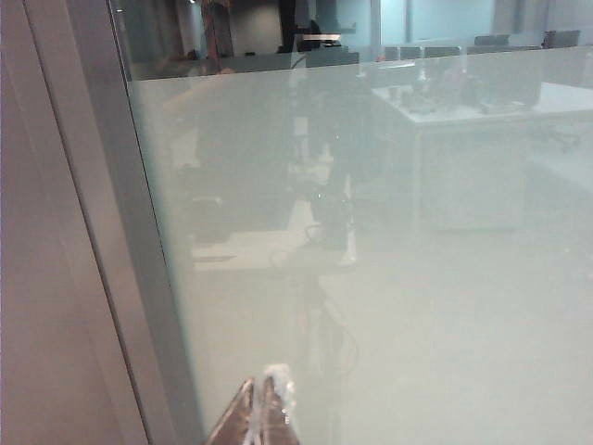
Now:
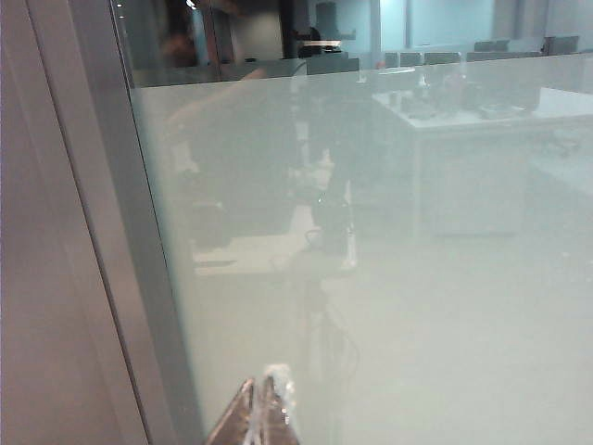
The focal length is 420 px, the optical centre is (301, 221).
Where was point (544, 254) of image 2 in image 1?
[544, 250]
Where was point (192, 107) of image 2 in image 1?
[190, 101]
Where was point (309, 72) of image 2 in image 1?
[308, 66]
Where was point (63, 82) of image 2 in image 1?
[60, 74]
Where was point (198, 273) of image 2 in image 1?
[197, 269]
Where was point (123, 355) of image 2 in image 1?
[121, 351]
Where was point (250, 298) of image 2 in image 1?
[249, 295]
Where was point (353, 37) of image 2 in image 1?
[353, 31]
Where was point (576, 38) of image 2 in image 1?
[577, 32]
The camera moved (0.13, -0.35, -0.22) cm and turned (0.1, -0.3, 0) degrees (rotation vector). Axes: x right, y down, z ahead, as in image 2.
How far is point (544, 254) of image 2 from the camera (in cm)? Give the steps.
Match in image 1: (544, 250)
Lens distortion: small
Corrected for the turn = (544, 250) rotated by (-0.1, 0.3, 0) degrees = (547, 251)
Shift in x = 547 − 544 = 3 px, too small to triangulate
Depth ≈ 37.8 cm
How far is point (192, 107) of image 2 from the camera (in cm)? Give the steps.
Match in image 1: (190, 101)
Lens distortion: small
Corrected for the turn = (190, 101) rotated by (-0.1, 0.3, 0) degrees = (192, 102)
Shift in y = 102 − 107 = -5 px, too small to triangulate
Depth ≈ 35.6 cm
